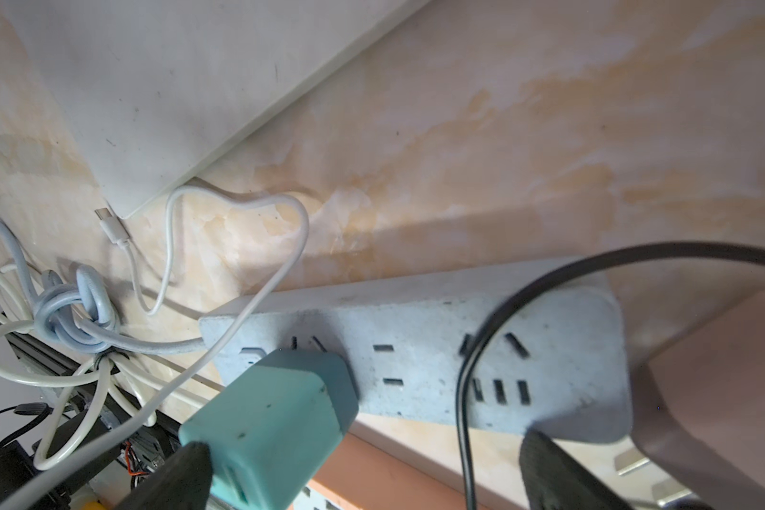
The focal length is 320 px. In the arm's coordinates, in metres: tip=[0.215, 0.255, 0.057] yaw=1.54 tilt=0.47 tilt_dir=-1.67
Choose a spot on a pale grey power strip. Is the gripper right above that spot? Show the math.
Pale grey power strip: at (551, 377)
Spot straight below the gripper: (399, 403)
Offset right in the picture ≈ 0.043 m
Offset up in the picture ≈ 0.026 m
Picture right, in the arm's axes = (cos(yaw), sin(yaw)) = (cos(1.54), sin(1.54)) = (0.031, 1.000)
Picture up, in the arm's axes = (-sin(yaw), cos(yaw)) = (-1.000, 0.031)
Move = offset right * picture right + offset up * picture up = 0.043 * (0.031, 1.000) + 0.026 * (-1.000, 0.031) = (-0.025, 0.044) m
Target = tip + move = (0.215, 0.255) + (-0.025, 0.044) = (0.190, 0.299) m
Distance to move = sqrt((-0.025)^2 + 0.044^2) = 0.051 m
Lined up (within 0.02 m)? 0.051 >= 0.02, so no
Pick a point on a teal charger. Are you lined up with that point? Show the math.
Teal charger: at (271, 426)
Spot straight below the gripper: (399, 403)
Offset right in the picture ≈ -0.026 m
Offset up in the picture ≈ 0.009 m, after correcting for the viewing angle (in raw pixels, the point is below the landing spot)
Picture right, in the arm's axes = (cos(yaw), sin(yaw)) = (cos(1.54), sin(1.54)) = (0.031, 1.000)
Picture up, in the arm's axes = (-sin(yaw), cos(yaw)) = (-1.000, 0.031)
Move = offset right * picture right + offset up * picture up = -0.026 * (0.031, 1.000) + 0.009 * (-1.000, 0.031) = (-0.010, -0.026) m
Target = tip + move = (0.215, 0.255) + (-0.010, -0.026) = (0.205, 0.229) m
Distance to move = sqrt((-0.010)^2 + (-0.026)^2) = 0.028 m
Lined up (within 0.02 m)? 0.028 >= 0.02, so no
